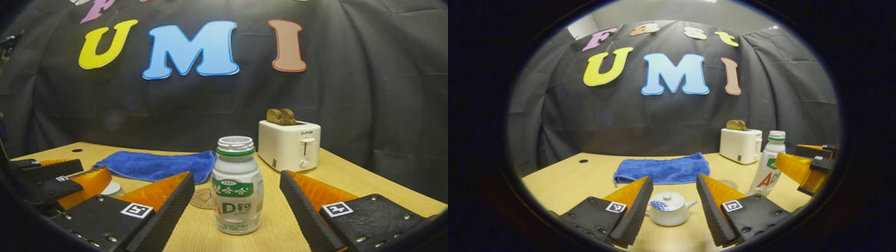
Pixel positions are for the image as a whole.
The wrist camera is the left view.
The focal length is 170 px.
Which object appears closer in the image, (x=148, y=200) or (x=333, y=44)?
(x=148, y=200)

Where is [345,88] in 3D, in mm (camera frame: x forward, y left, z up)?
(549, -538, 184)

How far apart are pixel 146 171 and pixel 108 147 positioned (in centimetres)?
41.7

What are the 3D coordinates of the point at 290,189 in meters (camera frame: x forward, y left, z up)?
(0.114, -0.053, -0.058)

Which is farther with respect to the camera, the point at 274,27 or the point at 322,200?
the point at 274,27

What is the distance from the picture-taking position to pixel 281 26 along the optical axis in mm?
512

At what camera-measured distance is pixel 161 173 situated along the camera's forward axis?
1.220 ft

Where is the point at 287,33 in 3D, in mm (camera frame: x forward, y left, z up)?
(520, -256, 422)

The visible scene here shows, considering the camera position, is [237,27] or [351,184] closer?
[351,184]

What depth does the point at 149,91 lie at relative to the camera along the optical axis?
0.578 meters

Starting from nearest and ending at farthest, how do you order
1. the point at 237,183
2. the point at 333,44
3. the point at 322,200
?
the point at 322,200
the point at 237,183
the point at 333,44

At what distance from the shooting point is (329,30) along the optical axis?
0.501m

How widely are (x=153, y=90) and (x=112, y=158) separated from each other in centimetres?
32.9

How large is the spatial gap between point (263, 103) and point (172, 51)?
1.366 feet

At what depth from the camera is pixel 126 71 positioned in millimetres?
570

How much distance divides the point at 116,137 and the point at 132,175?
1.245 ft

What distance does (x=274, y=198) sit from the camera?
28.7 cm

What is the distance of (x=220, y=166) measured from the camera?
0.584 ft

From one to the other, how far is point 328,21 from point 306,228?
2.978ft

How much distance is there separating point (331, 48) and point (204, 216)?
0.808m

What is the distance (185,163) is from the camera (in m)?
0.415

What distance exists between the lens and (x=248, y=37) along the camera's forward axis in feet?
1.729

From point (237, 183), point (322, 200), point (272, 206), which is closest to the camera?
point (322, 200)
